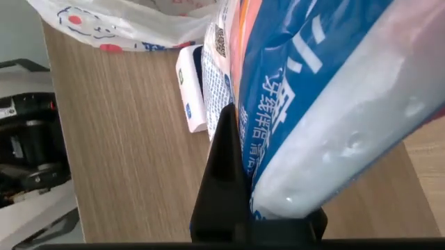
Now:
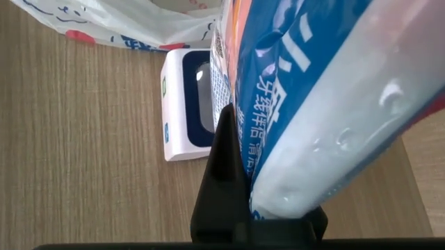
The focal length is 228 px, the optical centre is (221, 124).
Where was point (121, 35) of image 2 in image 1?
[142, 41]
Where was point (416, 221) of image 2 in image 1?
[396, 156]
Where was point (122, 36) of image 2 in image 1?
[142, 42]
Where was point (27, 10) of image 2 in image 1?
[71, 35]
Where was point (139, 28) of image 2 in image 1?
[153, 33]
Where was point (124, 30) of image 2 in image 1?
[142, 37]
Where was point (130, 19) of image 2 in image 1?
[146, 27]
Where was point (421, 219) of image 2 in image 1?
[400, 154]
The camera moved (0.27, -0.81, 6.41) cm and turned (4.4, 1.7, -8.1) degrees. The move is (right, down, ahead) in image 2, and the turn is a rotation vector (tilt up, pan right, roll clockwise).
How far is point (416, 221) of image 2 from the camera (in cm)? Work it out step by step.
Same point in image 1: (396, 156)
Lens distortion: small
With the camera's turn undone = (396, 156) rotated by (-4.4, -1.7, 8.1) degrees = (381, 197)
Shift in x = 381 − 416 = -35 px
Pixels from centre = 381 − 221 = 160 px
Depth = (focal length × move right − pixels from centre × move ahead) / shift = (228 × 0.27 − 160 × 6.41) / (-35) = (61.56 − 1025.6) / (-35) = -964.04 / (-35) = 27.5 cm
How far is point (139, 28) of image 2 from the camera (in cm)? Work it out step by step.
Same point in image 1: (153, 33)
Lens distortion: small
With the camera's turn undone = (153, 33) rotated by (-4.4, -1.7, 8.1) degrees = (160, 43)
Shift in x = 160 − 139 = 21 px
Pixels from centre = 160 − 221 = -61 px
Depth = (focal length × move right − pixels from centre × move ahead) / shift = (228 × 0.27 − (-61) × 6.41) / 21 = (61.56 − (-391.01)) / 21 = 452.57 / 21 = 21.6 cm
